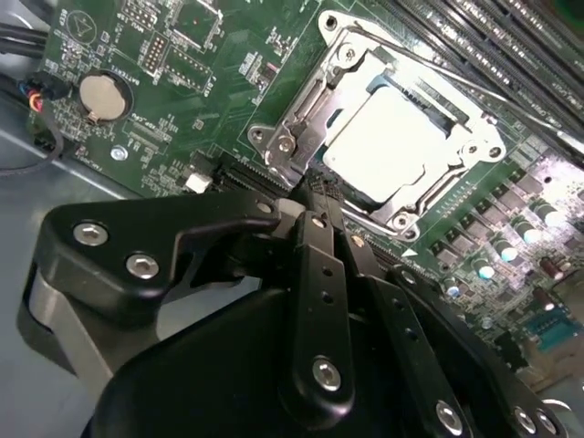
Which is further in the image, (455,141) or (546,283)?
(546,283)

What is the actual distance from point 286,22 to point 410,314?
119 millimetres

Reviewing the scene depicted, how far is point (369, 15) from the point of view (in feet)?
0.458

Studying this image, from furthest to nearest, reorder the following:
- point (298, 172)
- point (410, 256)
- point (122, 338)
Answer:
1. point (410, 256)
2. point (298, 172)
3. point (122, 338)

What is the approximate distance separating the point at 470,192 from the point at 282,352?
14.4 centimetres

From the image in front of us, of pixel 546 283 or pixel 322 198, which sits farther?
pixel 546 283

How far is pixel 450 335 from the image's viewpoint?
9.7cm

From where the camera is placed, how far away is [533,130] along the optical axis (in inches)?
6.09

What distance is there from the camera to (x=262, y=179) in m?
0.177

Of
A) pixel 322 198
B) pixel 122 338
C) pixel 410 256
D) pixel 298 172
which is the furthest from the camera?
pixel 410 256

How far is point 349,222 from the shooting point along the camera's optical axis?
0.188 meters

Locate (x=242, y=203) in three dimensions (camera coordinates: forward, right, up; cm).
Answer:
(10.6, -1.4, 0.4)

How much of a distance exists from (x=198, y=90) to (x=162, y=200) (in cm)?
8.6

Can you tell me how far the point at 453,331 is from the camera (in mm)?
99

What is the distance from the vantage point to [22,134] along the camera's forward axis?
0.562ft

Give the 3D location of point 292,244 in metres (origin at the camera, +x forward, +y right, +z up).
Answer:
(0.109, 0.001, -0.008)

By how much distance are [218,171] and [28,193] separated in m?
0.081

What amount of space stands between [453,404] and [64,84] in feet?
0.609

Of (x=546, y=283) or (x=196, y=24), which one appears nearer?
(x=196, y=24)

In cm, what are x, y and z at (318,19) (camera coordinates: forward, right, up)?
(14.2, 1.1, 7.8)

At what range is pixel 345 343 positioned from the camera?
0.071m

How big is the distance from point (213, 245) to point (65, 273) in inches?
1.75

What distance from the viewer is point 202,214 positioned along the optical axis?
3.65 inches
